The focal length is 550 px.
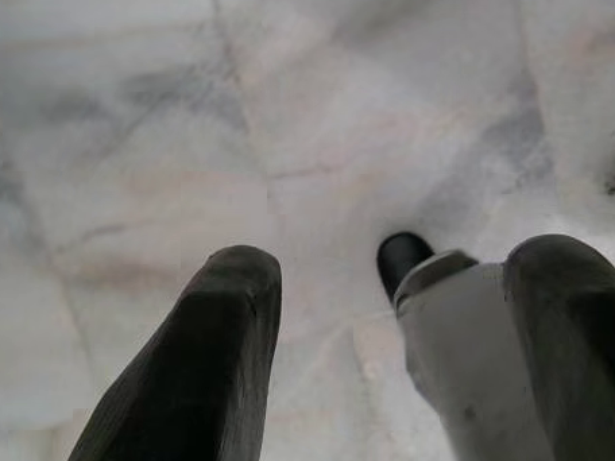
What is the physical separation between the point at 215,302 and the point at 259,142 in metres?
0.567

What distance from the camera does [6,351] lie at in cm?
69.8

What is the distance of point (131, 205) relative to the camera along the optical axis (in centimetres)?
65.9

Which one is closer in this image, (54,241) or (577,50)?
(577,50)

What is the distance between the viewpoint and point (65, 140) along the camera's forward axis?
659mm

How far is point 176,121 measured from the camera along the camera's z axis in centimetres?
64.1

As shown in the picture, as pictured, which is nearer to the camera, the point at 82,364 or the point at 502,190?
the point at 502,190

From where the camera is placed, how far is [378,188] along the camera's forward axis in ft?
2.033

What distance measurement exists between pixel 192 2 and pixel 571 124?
443mm

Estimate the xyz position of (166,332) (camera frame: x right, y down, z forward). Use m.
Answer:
(-0.018, 0.013, 0.071)

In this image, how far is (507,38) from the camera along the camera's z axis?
58.5 cm

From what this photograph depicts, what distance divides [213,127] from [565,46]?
0.402 metres

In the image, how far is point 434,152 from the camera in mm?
607

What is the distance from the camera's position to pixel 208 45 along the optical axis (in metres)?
0.626

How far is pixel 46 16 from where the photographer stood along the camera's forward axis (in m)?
0.645

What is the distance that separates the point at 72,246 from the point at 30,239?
0.053m

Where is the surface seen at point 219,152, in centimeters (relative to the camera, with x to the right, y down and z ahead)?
(-10.0, -8.9, 63.8)

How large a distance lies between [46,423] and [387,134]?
54.3 centimetres

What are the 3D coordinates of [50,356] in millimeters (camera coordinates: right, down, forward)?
(-308, 152, 689)

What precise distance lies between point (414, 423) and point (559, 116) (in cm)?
39.7
